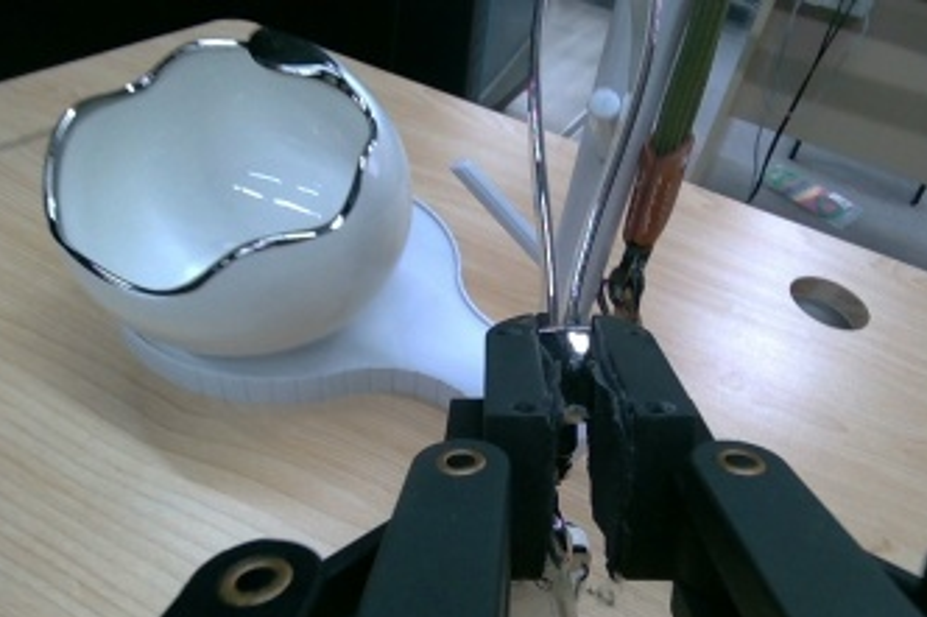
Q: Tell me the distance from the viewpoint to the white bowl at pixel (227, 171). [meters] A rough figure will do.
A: 0.28
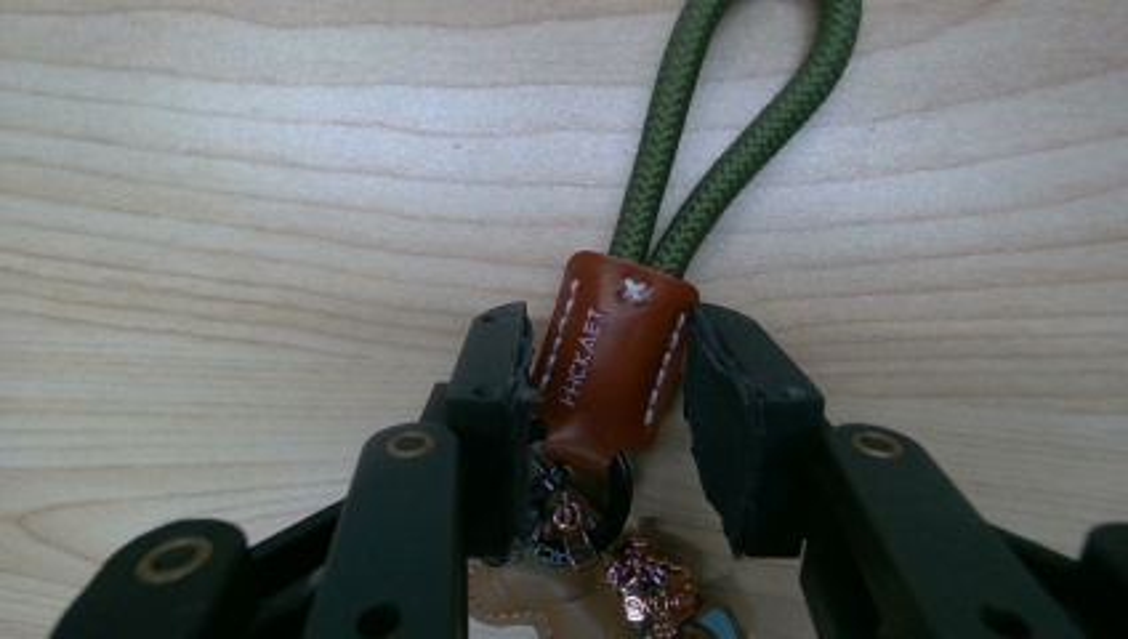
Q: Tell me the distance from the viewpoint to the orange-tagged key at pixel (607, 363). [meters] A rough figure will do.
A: 0.09
